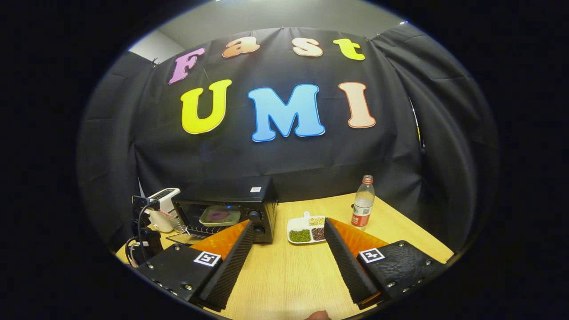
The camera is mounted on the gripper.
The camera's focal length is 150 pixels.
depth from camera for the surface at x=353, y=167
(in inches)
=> 24.3
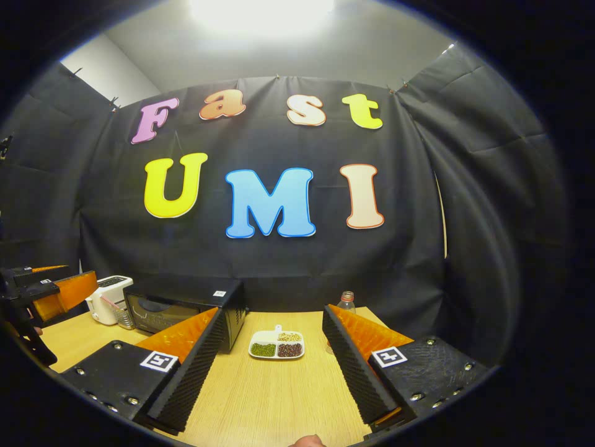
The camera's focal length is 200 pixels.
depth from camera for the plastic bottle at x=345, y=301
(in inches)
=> 15.8
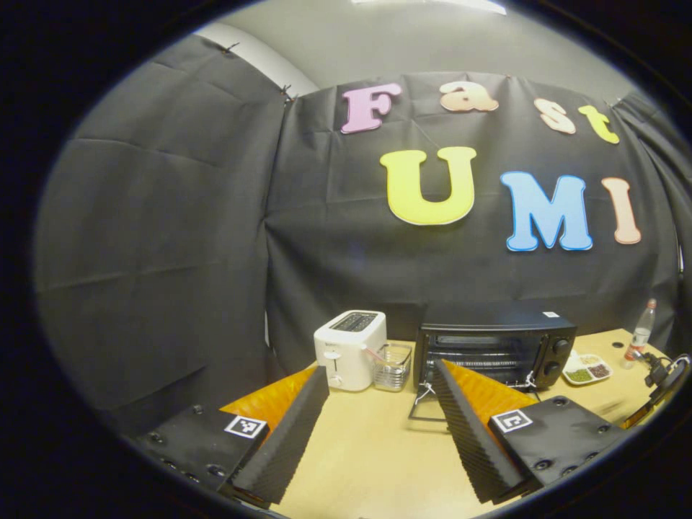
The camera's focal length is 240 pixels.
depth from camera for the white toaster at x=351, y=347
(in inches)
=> 18.7
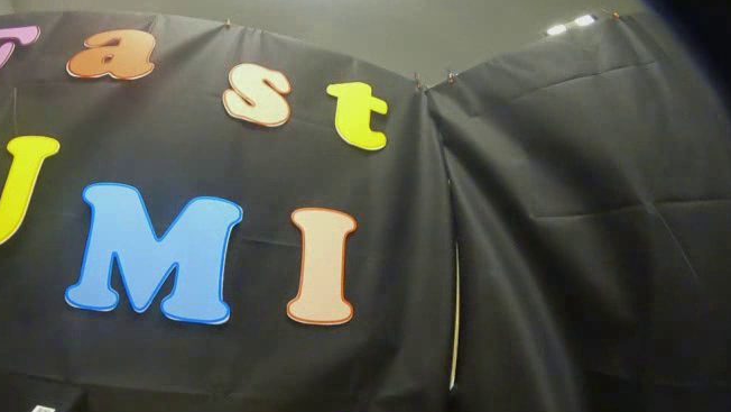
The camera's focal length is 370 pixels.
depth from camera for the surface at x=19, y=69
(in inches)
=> 19.5
